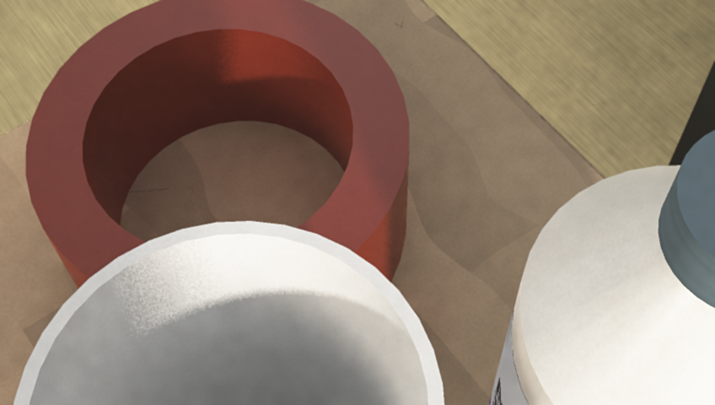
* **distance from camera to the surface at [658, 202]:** 18.7 centimeters
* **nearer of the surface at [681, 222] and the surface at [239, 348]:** the surface at [681, 222]
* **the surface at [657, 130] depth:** 109.9 centimeters
